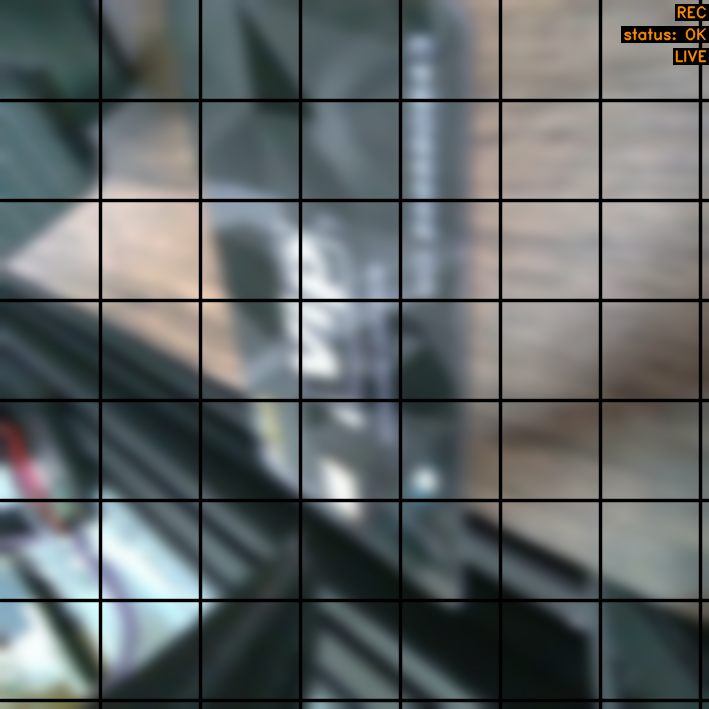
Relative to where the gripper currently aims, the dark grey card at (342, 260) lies 15 mm to the left and 51 mm up.
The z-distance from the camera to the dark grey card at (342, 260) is 79 mm.
